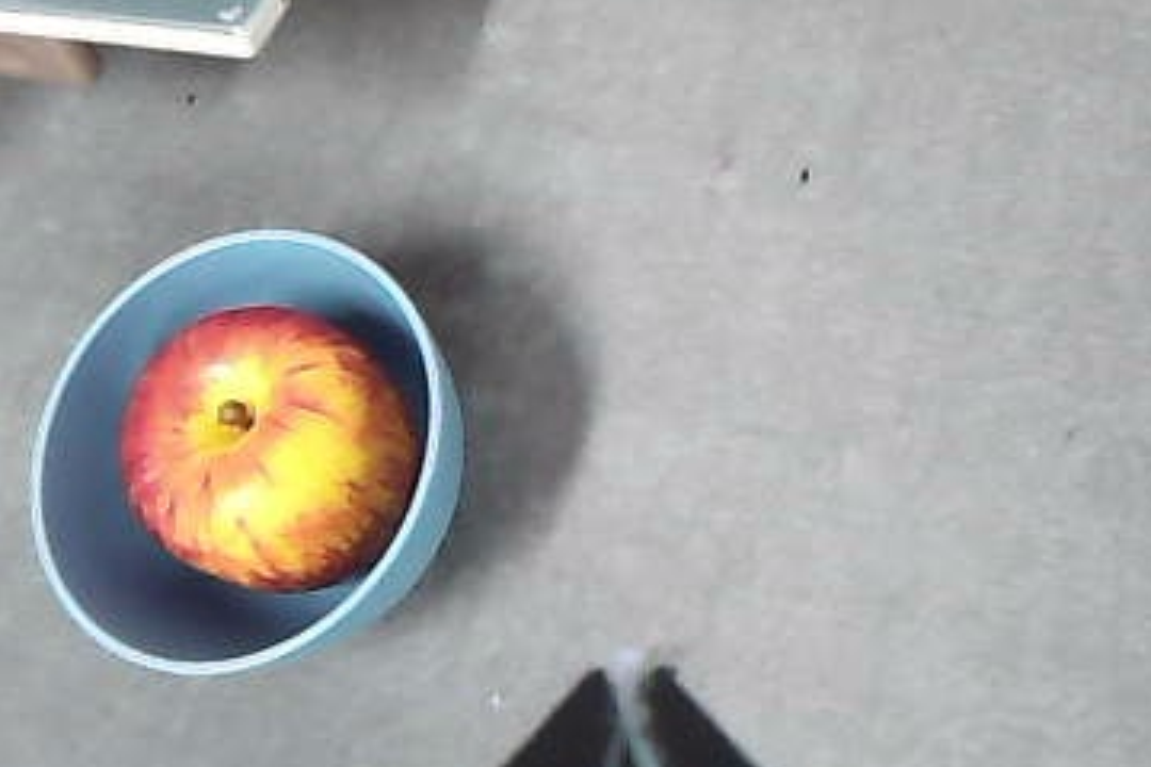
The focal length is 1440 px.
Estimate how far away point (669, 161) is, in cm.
42.5
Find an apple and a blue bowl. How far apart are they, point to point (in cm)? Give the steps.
Apple: pixel (270, 445), depth ≈ 36.3 cm
Blue bowl: pixel (164, 615), depth ≈ 39.0 cm
Gap across the image ≈ 5.8 cm
Depth gap = 39.0 - 36.3 = 2.7 cm
Distance = √(gap across the image² + depth gap²) = √(5.8² + 2.7²) = 6.4 cm
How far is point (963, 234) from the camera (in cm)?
39.0
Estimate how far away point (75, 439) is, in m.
0.40
